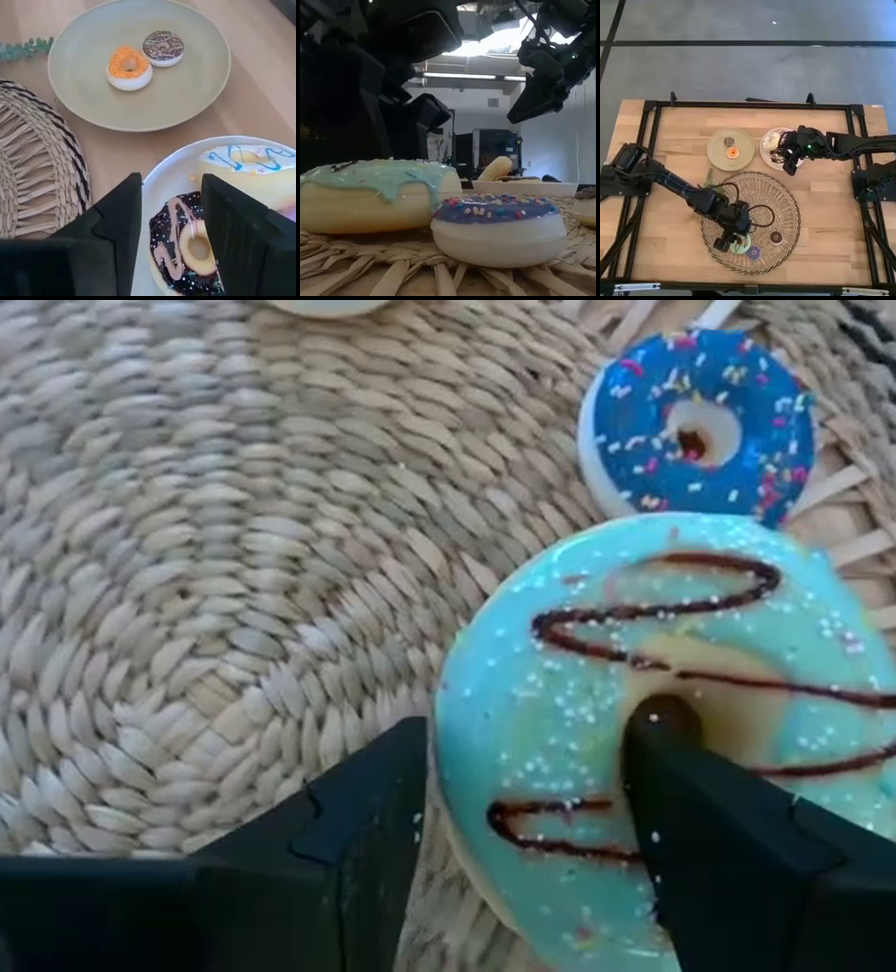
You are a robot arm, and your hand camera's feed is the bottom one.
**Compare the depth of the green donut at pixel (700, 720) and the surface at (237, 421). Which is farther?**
the surface at (237, 421)

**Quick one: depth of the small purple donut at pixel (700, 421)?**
12.5 centimetres

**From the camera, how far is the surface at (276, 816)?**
6.9 centimetres

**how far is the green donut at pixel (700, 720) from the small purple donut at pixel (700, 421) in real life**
6.5 centimetres

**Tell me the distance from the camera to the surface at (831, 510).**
14.0 centimetres

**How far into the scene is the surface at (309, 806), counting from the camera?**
7.1 centimetres

